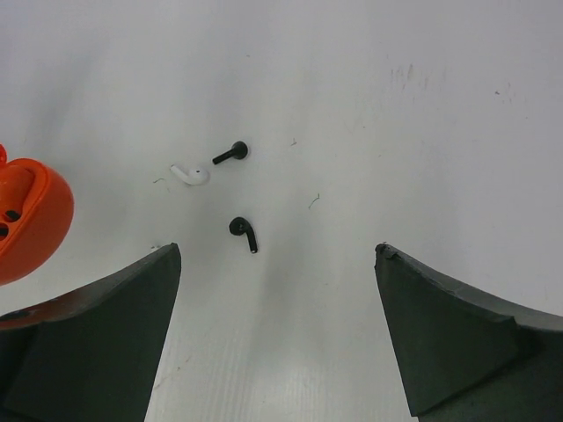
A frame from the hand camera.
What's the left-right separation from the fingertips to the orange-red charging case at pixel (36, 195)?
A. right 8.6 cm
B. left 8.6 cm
B

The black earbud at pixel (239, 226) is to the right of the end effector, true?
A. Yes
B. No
B

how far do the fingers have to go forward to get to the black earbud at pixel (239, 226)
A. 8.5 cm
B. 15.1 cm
A

